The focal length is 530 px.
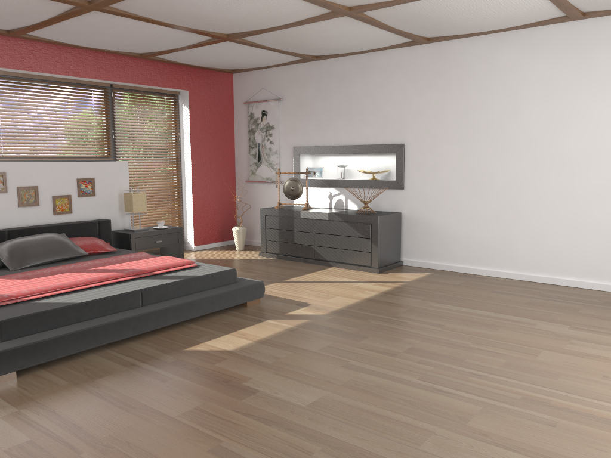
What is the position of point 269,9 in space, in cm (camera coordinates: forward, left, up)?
(405, 27, 168)

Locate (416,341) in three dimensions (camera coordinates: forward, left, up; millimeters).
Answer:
(3497, -735, -743)

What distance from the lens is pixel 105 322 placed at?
3.35m

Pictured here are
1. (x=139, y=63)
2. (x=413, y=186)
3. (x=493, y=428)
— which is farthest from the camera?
(x=139, y=63)

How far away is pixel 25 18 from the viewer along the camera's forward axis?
14.0 feet

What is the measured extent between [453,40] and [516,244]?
7.09 ft

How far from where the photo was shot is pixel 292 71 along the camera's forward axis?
6.75m

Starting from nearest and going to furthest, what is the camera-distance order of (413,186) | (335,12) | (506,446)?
1. (506,446)
2. (335,12)
3. (413,186)

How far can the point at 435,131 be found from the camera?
564 centimetres

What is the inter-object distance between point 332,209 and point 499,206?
6.47ft

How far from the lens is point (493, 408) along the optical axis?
8.37ft

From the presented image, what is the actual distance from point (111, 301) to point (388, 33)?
3413 millimetres

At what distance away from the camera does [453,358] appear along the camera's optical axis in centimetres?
320

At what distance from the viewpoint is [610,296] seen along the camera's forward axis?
4584 mm

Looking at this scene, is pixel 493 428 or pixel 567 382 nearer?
pixel 493 428

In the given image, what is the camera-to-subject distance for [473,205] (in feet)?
17.9

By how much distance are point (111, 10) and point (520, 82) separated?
3.69m

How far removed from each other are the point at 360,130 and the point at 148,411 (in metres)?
4.43

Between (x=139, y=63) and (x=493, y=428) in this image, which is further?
(x=139, y=63)

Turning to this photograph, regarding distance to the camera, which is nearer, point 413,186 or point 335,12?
point 335,12

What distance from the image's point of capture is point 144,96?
655 cm

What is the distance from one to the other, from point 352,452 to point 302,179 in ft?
16.1

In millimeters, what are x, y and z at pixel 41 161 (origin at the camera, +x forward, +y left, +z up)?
(5649, 2819, 723)
